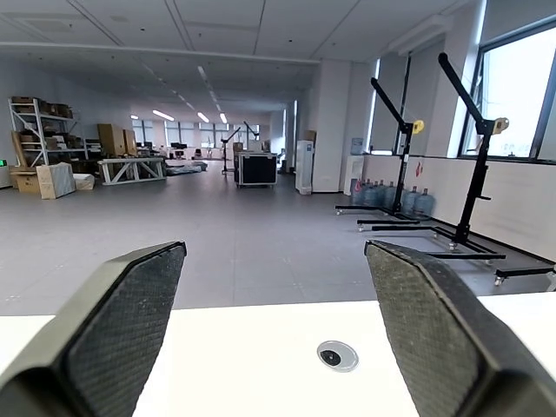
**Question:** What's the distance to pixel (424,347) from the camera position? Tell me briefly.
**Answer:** The distance from the camera to pixel (424,347) is 6.2 centimeters.

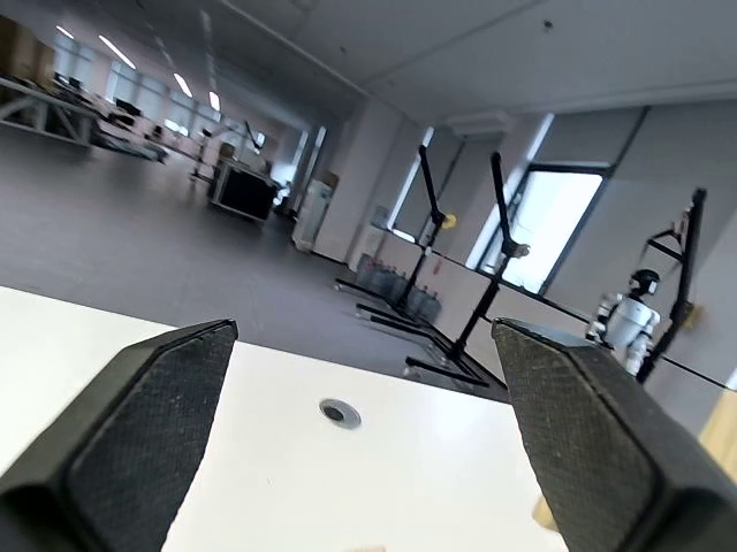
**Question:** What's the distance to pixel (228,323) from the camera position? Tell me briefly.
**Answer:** The distance from the camera to pixel (228,323) is 9.4 centimeters.

